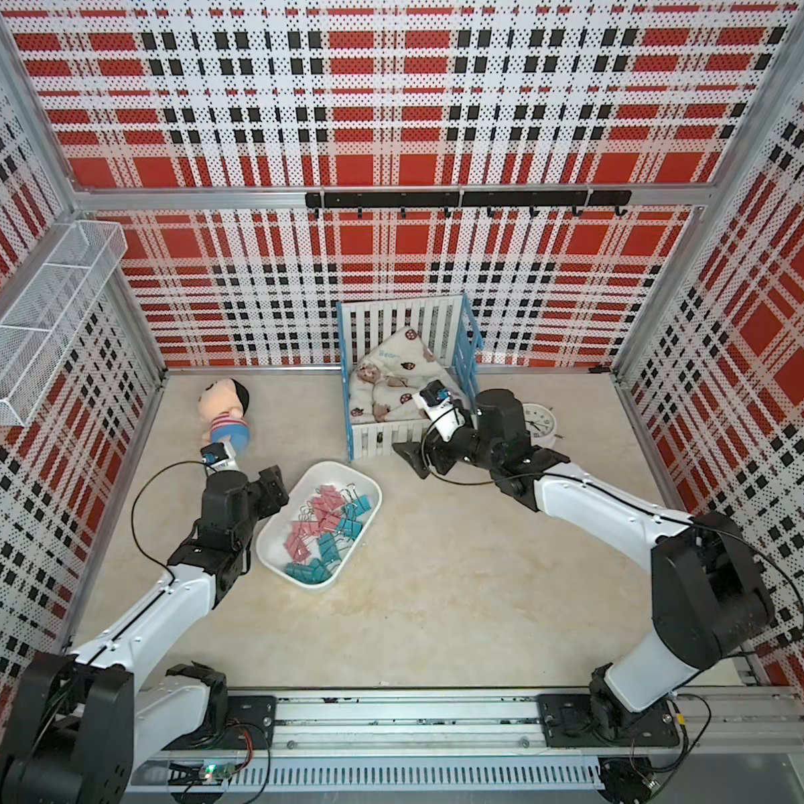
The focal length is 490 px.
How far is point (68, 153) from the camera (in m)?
0.862
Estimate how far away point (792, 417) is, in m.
0.778
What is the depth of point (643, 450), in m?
1.087
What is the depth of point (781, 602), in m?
0.803
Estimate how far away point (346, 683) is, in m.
0.792
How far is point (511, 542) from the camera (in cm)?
94.6
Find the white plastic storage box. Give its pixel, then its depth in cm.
(312, 541), 93.5 cm
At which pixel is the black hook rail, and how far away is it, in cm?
(574, 199), 90.4 cm
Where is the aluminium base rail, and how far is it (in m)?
(282, 742), 0.734 m
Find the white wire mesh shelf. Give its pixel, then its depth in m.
(2, 385), 0.694 m
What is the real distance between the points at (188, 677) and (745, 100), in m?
1.235
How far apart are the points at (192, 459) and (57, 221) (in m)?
0.534
